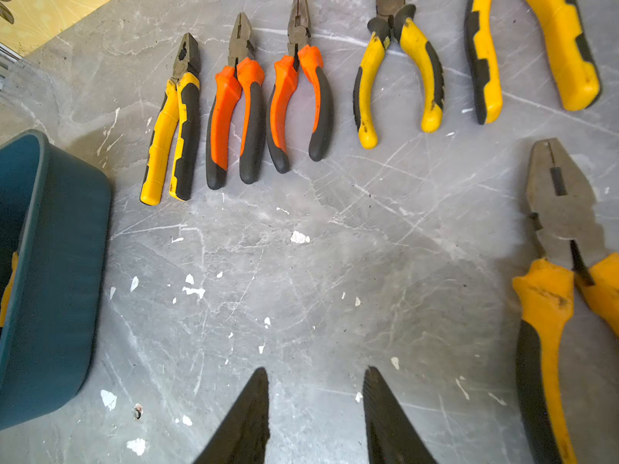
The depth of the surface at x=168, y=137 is 26.4 centimeters.
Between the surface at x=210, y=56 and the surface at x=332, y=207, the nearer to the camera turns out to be the surface at x=332, y=207.
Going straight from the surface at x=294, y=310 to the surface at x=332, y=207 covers 7.1 centimeters.
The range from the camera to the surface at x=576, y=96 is 13.5 centimeters.
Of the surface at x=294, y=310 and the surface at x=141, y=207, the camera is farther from the surface at x=141, y=207.
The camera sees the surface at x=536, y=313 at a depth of 11.5 centimeters.
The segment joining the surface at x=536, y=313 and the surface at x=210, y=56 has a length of 33.9 centimeters.
